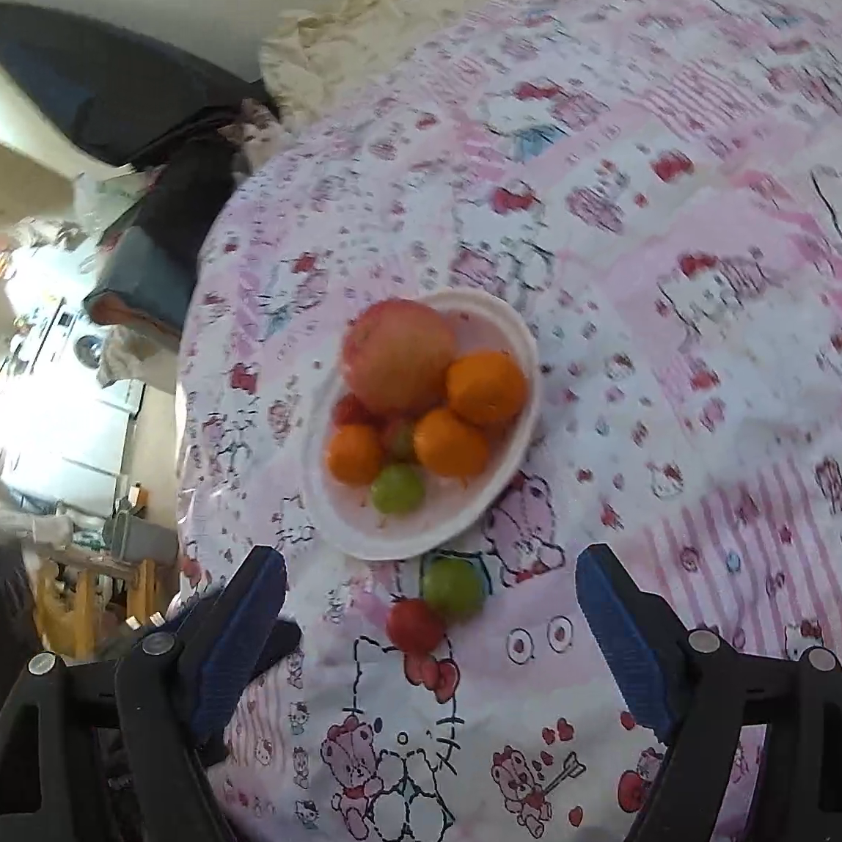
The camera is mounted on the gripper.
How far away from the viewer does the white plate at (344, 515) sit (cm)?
About 31.2 cm.
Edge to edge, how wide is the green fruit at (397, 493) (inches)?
About 1.4 in.
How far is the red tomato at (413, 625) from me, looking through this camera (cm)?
About 23.0 cm.
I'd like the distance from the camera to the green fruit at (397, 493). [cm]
About 28.1 cm.
